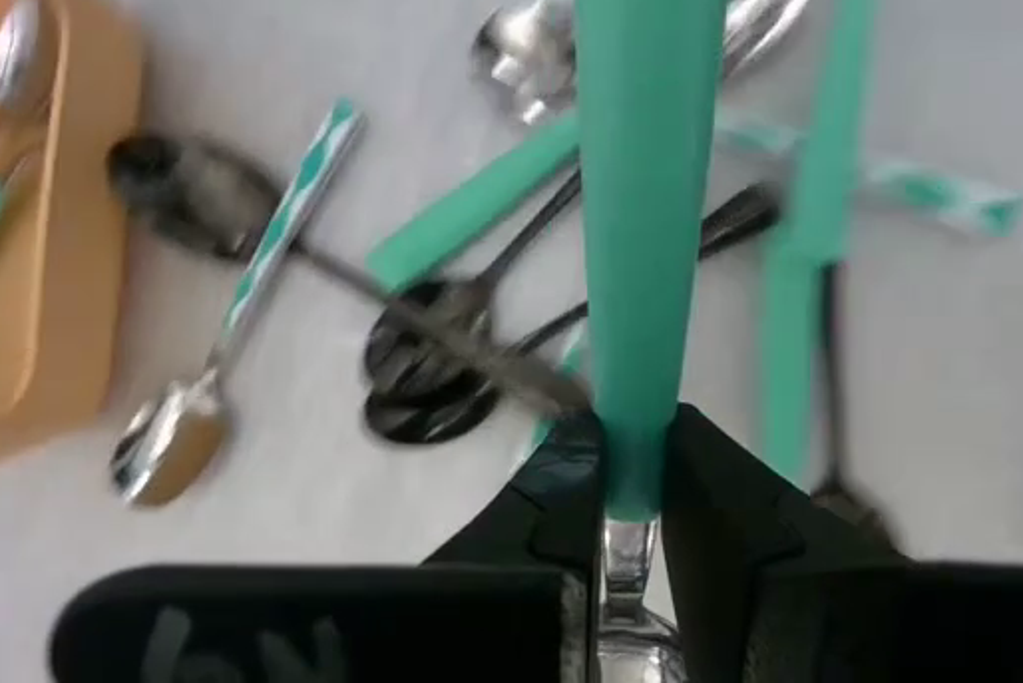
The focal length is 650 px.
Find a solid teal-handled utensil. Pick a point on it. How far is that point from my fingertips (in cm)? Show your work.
Where the fingertips would meet: at (620, 443), depth ≈ 11.0 cm
Solid teal-handled utensil: at (809, 237), depth ≈ 22.7 cm
Ahead = object depth - fingertip depth = 22.7 - 11.0 = 11.7 cm
Right of the fingertips ≈ 7.8 cm
Down from the fingertips ≈ -5.2 cm
Straight-line distance = √(ahead² + right² + down²) = √(11.7² + 7.8² + (-5.2)²) = 15.0 cm
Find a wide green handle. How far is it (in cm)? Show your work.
Location: (490, 194)
Opposite edges: (464, 181), (494, 220)
Span in pixels = √((494 - 464)² + (220 - 181)²) = 49 px
Real span ≈ 1.9 cm
Distance from the camera = focal length × real span / span in pixels = 650 × 1.9 / 49 = 25.2 cm
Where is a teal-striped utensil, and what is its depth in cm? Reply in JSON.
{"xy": [172, 437], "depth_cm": 24.6}
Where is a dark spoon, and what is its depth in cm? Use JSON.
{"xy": [428, 423], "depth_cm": 24.0}
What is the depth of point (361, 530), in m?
0.257
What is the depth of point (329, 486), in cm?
25.8
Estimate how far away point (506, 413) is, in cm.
25.0
